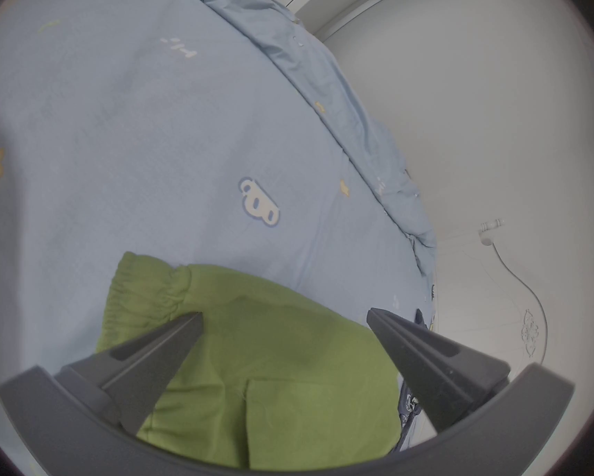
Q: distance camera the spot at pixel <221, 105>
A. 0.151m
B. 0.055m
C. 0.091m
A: A
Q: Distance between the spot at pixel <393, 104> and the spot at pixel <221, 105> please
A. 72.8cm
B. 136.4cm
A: B
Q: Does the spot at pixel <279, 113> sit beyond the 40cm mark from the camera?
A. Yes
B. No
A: B
